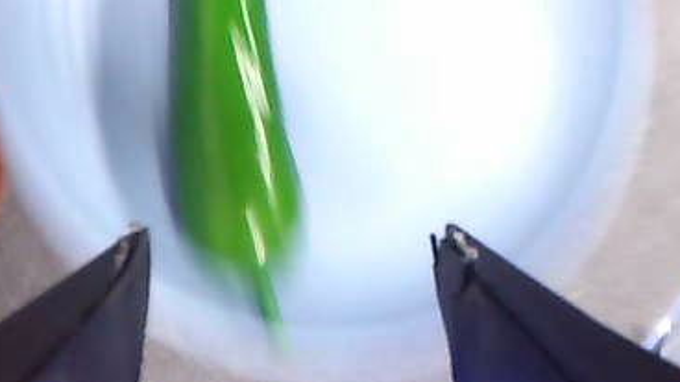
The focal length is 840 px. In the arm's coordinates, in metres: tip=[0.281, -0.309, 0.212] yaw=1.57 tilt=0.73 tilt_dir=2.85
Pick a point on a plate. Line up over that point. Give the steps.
Plate: pixel (457, 6)
Going straight down, the gripper lands at: (170, 327)
Gap right in the picture ≈ 0.093 m
Gap up in the picture ≈ 0.110 m
Picture right, in the arm's axes = (cos(yaw), sin(yaw)) = (cos(1.57), sin(1.57)) = (0.001, 1.000)
Picture up, in the arm's axes = (-sin(yaw), cos(yaw)) = (-1.000, 0.001)
Move = gap right × picture right + gap up × picture up = 0.093 × (0.001, 1.000) + 0.110 × (-1.000, 0.001) = (-0.110, 0.093) m
New position = tip + move = (0.281, -0.309) + (-0.110, 0.093) = (0.171, -0.216) m
Length of the move = √((-0.110)² + 0.093²) = 0.144 m
Lined up to begin with (within 0.02 m)? 0.144 ≥ 0.02, so no
